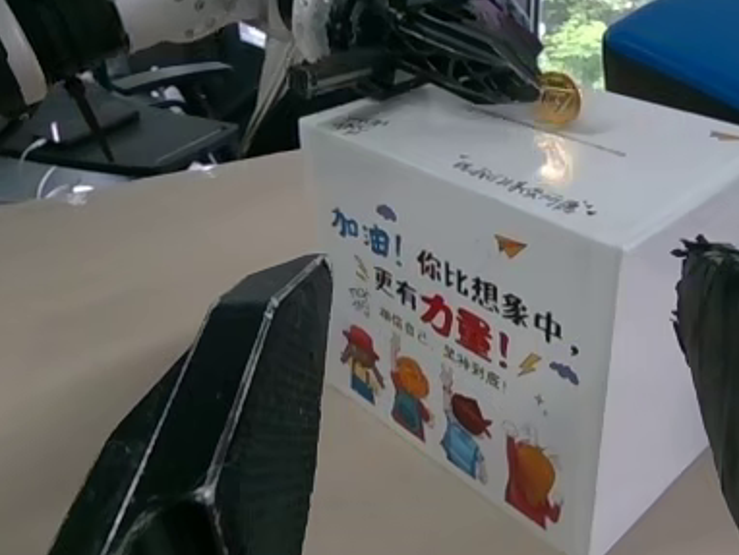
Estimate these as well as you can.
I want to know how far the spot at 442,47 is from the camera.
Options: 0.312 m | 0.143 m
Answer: 0.312 m
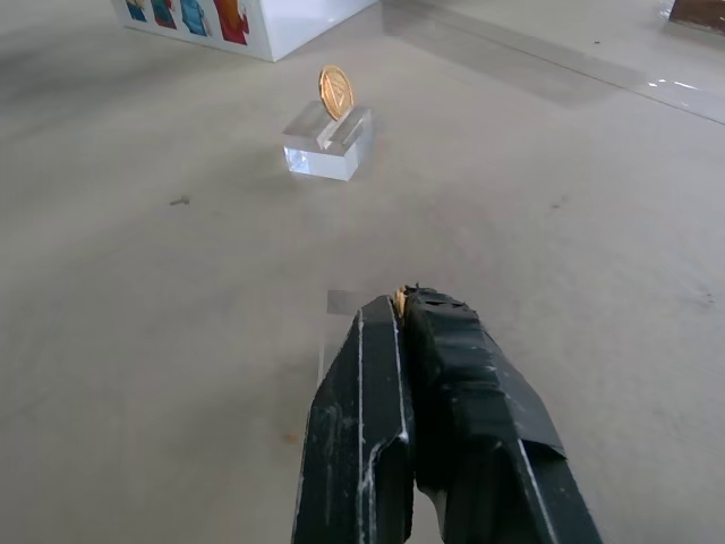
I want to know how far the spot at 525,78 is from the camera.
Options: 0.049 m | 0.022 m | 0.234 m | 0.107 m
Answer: 0.234 m
